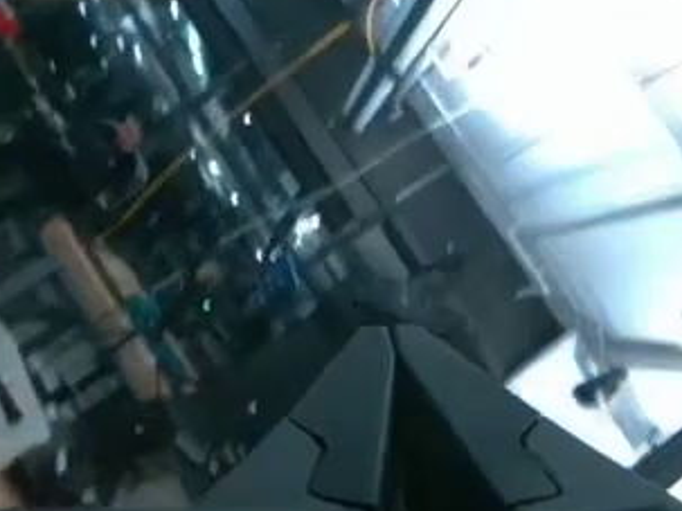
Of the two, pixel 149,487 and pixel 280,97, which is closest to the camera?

Looks like pixel 149,487.

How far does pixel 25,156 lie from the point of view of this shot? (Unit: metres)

Approximately 4.53 metres.

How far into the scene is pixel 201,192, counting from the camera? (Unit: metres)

Looks like 4.73 metres.

